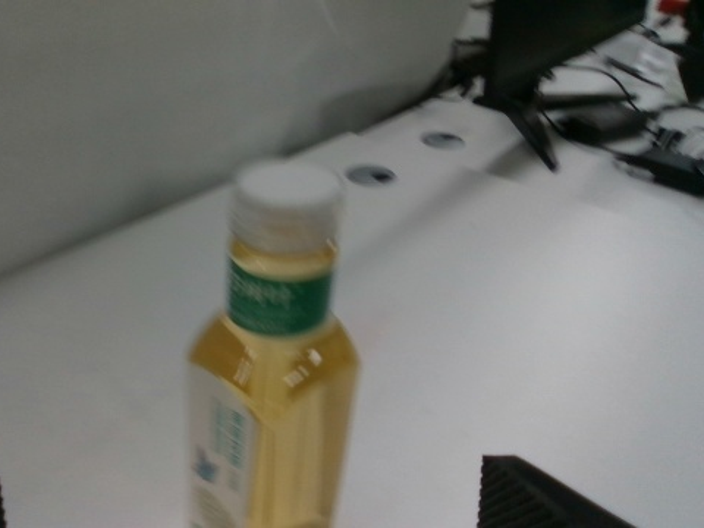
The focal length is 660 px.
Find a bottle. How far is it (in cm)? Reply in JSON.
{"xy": [272, 357], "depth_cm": 20.9}
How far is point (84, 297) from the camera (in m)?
0.462
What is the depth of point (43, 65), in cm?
47.0
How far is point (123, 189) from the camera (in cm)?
58.1
